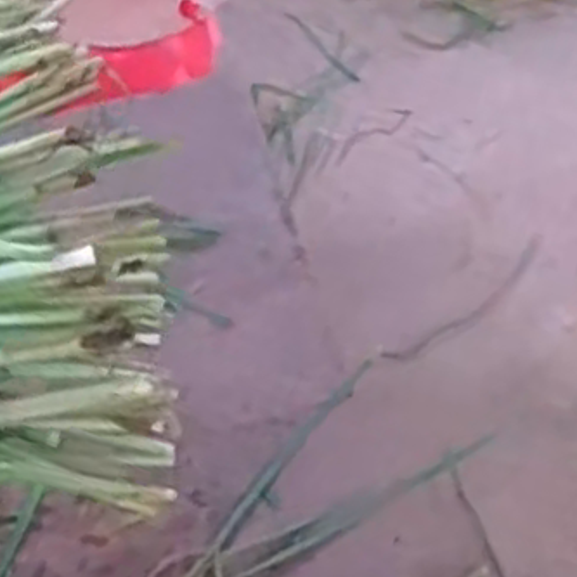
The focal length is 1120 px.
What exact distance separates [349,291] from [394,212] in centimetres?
11.5

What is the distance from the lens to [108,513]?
0.635 m

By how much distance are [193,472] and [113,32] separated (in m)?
0.436

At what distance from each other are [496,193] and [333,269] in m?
0.193

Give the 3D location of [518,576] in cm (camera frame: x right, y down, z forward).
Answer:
(16.0, 19.8, 81.8)

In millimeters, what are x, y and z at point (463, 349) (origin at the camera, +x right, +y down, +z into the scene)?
(143, 48, 939)

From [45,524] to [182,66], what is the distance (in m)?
0.505

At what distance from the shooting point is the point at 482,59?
118.5 cm

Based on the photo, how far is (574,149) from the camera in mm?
1100

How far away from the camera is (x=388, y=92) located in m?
1.152

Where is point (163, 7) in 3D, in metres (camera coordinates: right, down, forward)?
(-0.108, -0.242, 0.940)

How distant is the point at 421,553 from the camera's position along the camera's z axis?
0.818 m

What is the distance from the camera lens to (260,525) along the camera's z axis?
0.627m

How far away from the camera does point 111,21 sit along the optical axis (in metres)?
0.922

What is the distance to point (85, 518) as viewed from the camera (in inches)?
24.98

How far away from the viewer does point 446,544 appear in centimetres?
82.7

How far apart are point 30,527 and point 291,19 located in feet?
2.467
